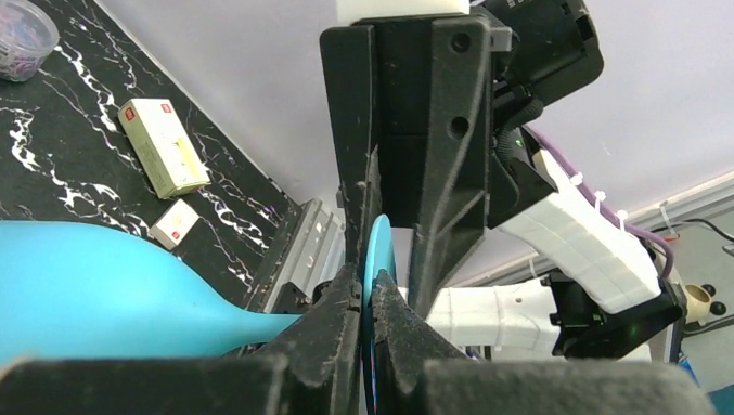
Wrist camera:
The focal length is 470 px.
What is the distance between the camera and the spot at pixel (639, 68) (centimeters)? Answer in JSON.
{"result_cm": 59.0}
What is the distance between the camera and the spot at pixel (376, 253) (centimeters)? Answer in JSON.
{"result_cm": 14.9}
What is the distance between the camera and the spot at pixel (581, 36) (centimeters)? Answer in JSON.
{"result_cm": 25.3}
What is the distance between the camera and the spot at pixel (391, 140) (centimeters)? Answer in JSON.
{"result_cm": 21.8}
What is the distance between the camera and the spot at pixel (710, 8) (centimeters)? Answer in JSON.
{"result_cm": 54.2}
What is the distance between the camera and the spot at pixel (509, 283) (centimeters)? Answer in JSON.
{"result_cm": 75.4}
